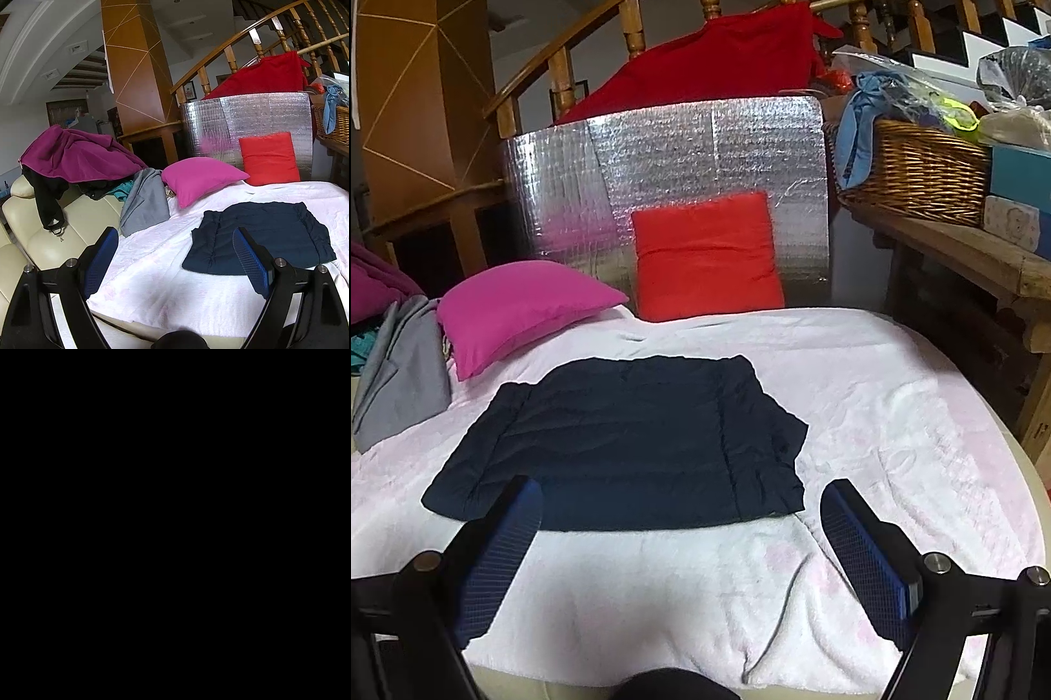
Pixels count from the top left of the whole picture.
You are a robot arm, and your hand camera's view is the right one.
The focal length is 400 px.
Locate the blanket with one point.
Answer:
(884,431)

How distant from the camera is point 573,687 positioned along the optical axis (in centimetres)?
26.2

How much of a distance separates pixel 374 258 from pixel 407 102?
49.1 cm

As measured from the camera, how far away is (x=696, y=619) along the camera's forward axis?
322mm

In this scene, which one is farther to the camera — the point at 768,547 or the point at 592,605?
the point at 768,547

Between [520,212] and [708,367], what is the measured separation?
919 millimetres

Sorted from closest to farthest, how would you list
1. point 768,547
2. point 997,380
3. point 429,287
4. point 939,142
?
point 768,547 → point 939,142 → point 997,380 → point 429,287

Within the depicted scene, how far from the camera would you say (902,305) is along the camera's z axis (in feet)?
3.954

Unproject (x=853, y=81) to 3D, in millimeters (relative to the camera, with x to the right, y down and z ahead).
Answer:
(357, -617, 710)

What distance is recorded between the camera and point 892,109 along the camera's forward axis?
2.095 feet

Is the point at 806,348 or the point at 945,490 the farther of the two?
the point at 806,348

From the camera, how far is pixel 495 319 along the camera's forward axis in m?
0.731

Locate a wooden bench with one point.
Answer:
(1026, 277)

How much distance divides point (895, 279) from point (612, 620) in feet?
4.097

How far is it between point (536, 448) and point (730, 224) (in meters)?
0.844

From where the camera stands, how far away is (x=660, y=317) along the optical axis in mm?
1012

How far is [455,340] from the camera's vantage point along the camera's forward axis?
71.1 cm

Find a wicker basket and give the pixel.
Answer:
[916,173]

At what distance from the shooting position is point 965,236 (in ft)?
1.949

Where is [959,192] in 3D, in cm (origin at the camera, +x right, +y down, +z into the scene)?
(55.3, -33.9, 66.4)
